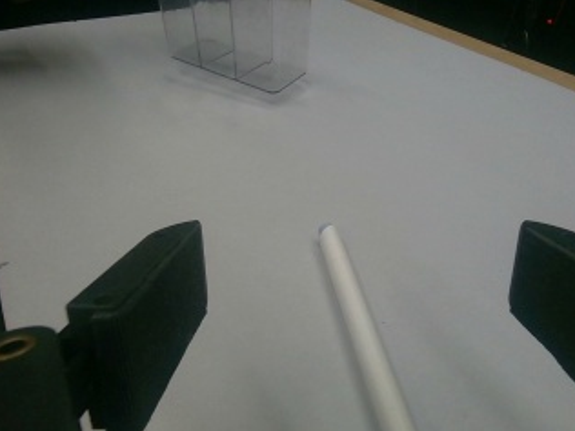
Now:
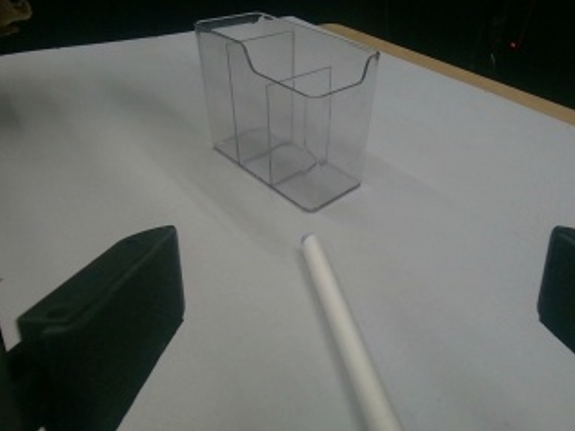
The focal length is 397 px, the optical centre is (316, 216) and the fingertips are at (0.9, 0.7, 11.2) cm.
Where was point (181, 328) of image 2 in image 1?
[204, 319]
